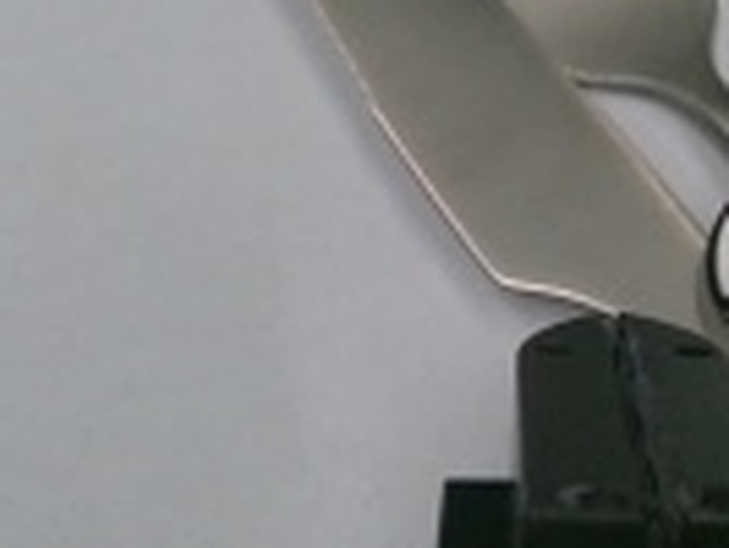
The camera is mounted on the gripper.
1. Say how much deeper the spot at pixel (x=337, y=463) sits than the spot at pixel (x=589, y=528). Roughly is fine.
49 mm
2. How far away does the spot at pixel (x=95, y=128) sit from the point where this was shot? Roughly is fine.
145 mm
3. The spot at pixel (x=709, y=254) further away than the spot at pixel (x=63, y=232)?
No
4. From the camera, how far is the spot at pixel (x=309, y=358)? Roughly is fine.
126 mm
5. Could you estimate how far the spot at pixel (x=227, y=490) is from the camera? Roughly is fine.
121 mm
